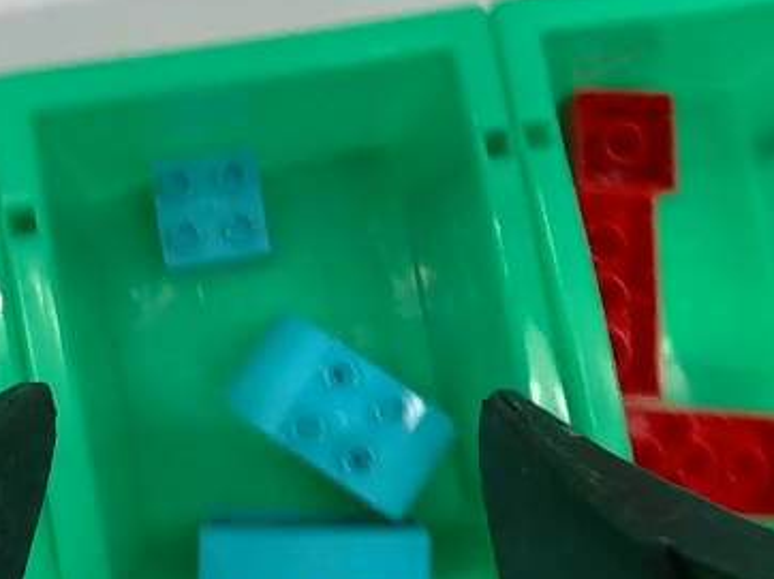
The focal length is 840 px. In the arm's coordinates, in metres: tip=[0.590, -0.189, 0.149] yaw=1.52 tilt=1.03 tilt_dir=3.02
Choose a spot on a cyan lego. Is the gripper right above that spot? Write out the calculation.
Cyan lego: at (338, 413)
Where the gripper would land: (236, 415)
Offset right in the image ~ 0.027 m
Offset up in the image ~ 0.000 m
Image right, in the arm's axes = (cos(yaw), sin(yaw)) = (cos(1.52), sin(1.52)) = (0.051, 0.999)
Image up, in the arm's axes = (-sin(yaw), cos(yaw)) = (-0.999, 0.051)
Move = offset right * image right + offset up * image up = 0.027 * (0.051, 0.999) + 0.000 * (-0.999, 0.051) = (0.001, 0.027) m
Target = tip + move = (0.590, -0.189) + (0.001, 0.027) = (0.591, -0.162) m
Distance to move = sqrt(0.001**2 + 0.027**2) = 0.027 m
Lined up (within 0.02 m)? 0.027 >= 0.02, so no
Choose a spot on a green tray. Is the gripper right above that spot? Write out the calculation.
Green tray: at (407, 244)
Where the gripper would land: (236, 415)
Offset right in the image ~ 0.055 m
Offset up in the image ~ 0.055 m
Image right, in the arm's axes = (cos(yaw), sin(yaw)) = (cos(1.52), sin(1.52)) = (0.051, 0.999)
Image up, in the arm's axes = (-sin(yaw), cos(yaw)) = (-0.999, 0.051)
Move = offset right * image right + offset up * image up = 0.055 * (0.051, 0.999) + 0.055 * (-0.999, 0.051) = (-0.052, 0.058) m
Target = tip + move = (0.590, -0.189) + (-0.052, 0.058) = (0.538, -0.131) m
Distance to move = sqrt((-0.052)**2 + 0.058**2) = 0.078 m
Lined up (within 0.02 m)? 0.078 >= 0.02, so no
